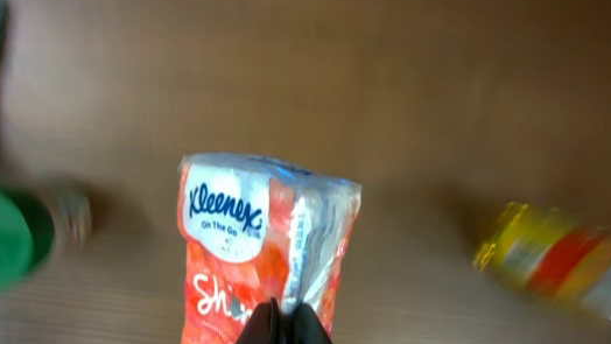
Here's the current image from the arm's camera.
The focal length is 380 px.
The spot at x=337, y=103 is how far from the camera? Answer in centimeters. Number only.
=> 31.4
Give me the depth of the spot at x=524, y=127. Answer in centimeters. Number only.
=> 33.1
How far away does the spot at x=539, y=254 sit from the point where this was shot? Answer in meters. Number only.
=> 0.267
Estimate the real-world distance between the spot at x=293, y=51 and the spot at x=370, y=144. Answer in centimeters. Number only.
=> 9.8
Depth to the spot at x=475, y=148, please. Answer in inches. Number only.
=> 12.9
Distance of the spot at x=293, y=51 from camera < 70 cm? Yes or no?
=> Yes.
